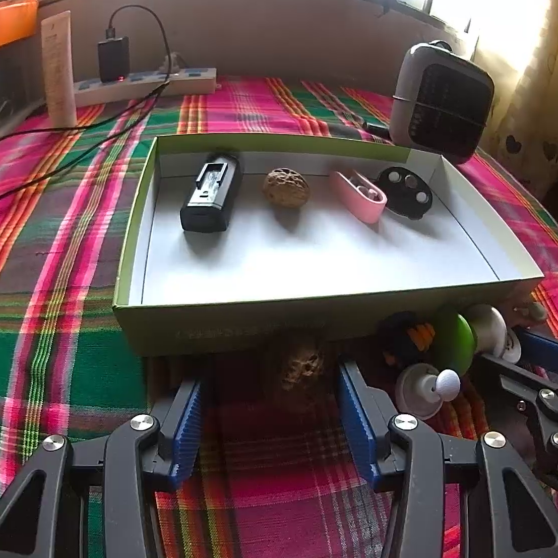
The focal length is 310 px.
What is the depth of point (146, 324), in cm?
10.7
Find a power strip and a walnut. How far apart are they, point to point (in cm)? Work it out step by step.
Power strip: pixel (192, 80), depth ≈ 34.3 cm
Walnut: pixel (285, 187), depth ≈ 18.3 cm
Difference across the image ≈ 24.3 cm
Depth difference = 34.3 - 18.3 = 16.0 cm
Straight-line distance = √(difference across the image² + depth difference²) = √(24.3² + 16.0²) = 29.1 cm
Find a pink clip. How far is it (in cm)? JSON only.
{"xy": [363, 198], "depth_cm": 19.4}
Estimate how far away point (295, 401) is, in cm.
10.9
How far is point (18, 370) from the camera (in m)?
0.11
